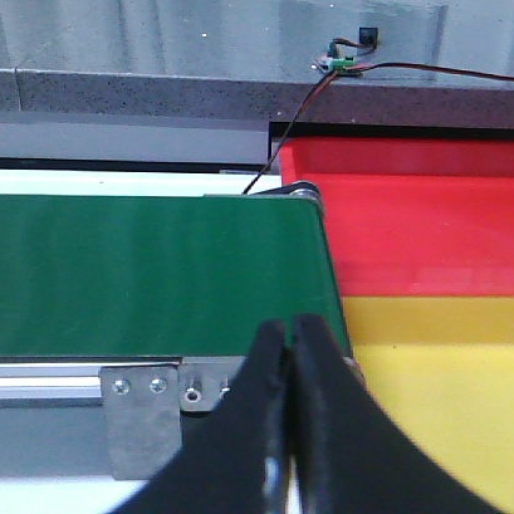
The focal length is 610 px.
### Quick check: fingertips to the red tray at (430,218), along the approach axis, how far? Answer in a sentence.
Moving straight along its axis, the tool tip reaches the level of the red tray at (430,218) after 391 millimetres.

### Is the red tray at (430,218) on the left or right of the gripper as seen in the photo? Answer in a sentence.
To center on the red tray at (430,218), the arm must translate right.

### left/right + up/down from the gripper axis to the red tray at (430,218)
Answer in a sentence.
To center the red tray at (430,218) on the tool axis, the gripper moves 124 millimetres right and 131 millimetres down.

